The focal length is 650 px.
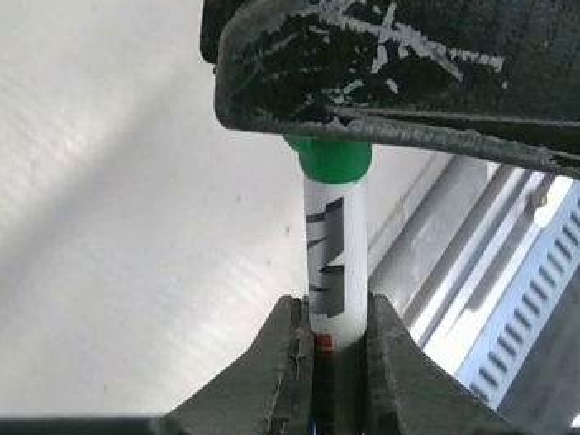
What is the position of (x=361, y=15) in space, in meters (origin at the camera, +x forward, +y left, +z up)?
(0.080, -0.009, 0.025)

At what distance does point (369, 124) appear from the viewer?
0.087 meters

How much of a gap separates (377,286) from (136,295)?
0.124 metres

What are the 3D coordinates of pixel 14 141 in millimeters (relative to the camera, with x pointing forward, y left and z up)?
(275, 113, 31)

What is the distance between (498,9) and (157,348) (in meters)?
0.244

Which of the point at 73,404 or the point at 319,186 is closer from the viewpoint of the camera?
the point at 319,186

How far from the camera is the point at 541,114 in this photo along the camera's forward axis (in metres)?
0.090

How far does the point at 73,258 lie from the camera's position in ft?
0.925

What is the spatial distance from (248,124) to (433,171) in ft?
0.940

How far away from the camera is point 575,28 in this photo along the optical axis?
8.4 cm

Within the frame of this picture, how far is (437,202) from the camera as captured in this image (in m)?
0.358

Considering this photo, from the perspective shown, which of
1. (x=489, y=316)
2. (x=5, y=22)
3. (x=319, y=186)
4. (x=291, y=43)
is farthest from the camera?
(x=489, y=316)

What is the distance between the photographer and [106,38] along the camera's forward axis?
11.47 inches

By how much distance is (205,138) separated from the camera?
0.307m

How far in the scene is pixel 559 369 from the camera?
38.8cm

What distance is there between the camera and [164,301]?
0.296 meters

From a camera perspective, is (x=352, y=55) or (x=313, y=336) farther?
(x=313, y=336)

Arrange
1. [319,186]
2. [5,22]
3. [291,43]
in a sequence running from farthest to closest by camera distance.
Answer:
[5,22] > [319,186] > [291,43]

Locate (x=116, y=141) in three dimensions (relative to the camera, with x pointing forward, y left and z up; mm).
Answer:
(291, 75, 33)

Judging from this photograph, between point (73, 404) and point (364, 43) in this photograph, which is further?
point (73, 404)

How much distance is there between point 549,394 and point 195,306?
0.752ft

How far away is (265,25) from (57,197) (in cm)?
22.3
